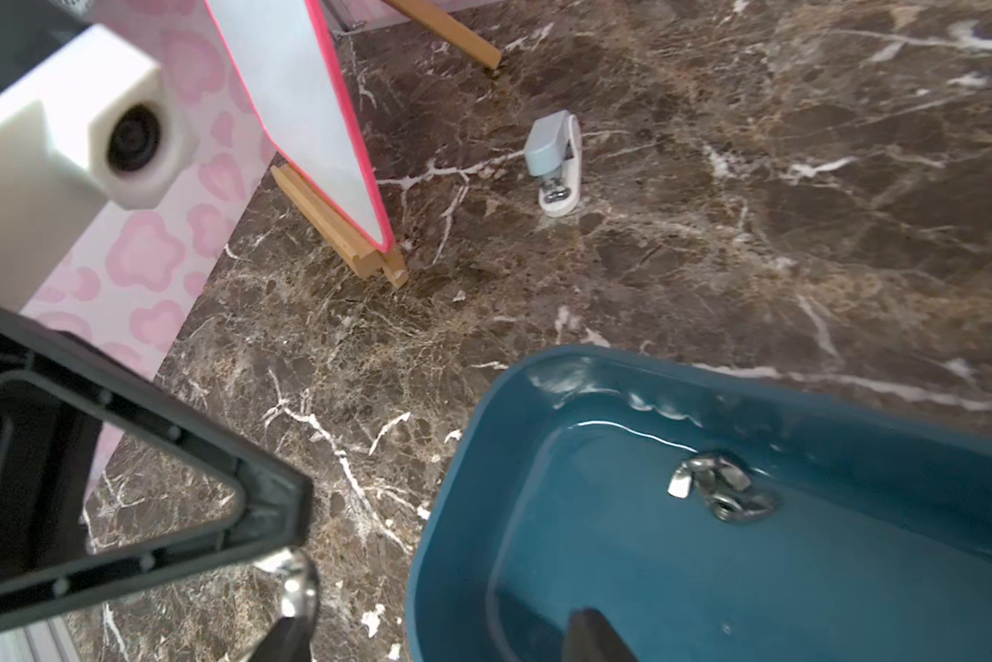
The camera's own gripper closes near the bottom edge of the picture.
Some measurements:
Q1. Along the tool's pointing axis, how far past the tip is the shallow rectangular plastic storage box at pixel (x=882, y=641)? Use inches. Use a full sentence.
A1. Only counting the approach direction, the shallow rectangular plastic storage box at pixel (x=882, y=641) is forward of the fingertip plane by 2.5in.

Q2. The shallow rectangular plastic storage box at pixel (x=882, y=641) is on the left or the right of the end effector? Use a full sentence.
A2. To line up with the shallow rectangular plastic storage box at pixel (x=882, y=641), the gripper must shift right.

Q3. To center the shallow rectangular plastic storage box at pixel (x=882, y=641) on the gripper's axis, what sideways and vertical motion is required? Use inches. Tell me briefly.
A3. The gripper should go 6.9in to the right and 3.4in down.

